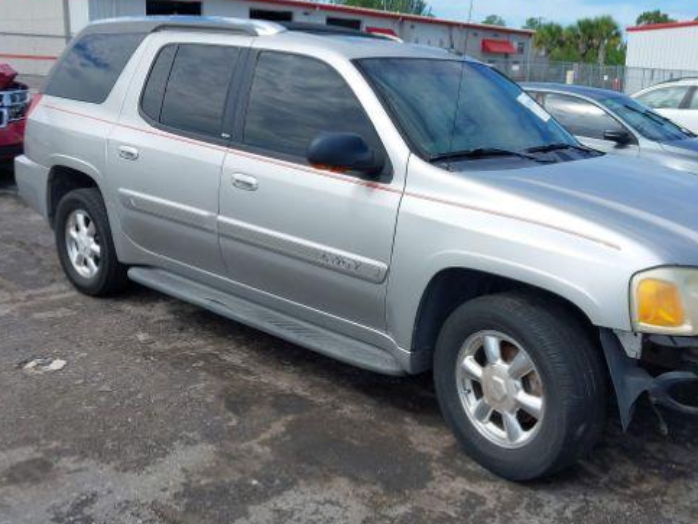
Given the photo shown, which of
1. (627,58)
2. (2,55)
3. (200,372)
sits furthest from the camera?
(627,58)

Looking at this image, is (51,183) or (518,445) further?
(51,183)

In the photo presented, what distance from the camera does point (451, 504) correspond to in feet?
10.5

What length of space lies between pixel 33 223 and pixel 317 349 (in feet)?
16.8

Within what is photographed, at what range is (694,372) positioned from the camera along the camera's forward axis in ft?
9.66

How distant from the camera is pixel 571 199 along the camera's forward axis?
326cm

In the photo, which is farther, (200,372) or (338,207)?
(200,372)

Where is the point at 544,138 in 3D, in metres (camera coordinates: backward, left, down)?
(-4.28, -1.07, -0.68)

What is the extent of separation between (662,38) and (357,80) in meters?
35.3

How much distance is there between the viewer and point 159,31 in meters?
5.01

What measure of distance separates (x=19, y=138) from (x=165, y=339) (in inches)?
227

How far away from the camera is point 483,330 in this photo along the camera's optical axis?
330cm

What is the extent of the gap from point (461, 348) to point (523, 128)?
147 cm

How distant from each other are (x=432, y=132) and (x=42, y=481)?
7.53 feet

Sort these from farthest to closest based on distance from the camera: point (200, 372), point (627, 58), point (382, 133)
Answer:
point (627, 58) > point (200, 372) > point (382, 133)

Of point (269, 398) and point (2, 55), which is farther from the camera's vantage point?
point (2, 55)

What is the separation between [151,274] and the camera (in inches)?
195

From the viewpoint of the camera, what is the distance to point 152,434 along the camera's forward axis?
3701mm

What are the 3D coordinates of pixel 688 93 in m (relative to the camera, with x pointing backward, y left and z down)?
(-12.70, -5.58, -2.77)

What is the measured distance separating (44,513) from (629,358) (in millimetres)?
2325

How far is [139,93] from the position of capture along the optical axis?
495 cm

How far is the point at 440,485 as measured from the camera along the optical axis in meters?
3.32

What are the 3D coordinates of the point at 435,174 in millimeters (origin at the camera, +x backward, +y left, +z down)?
(-3469, -384, -387)
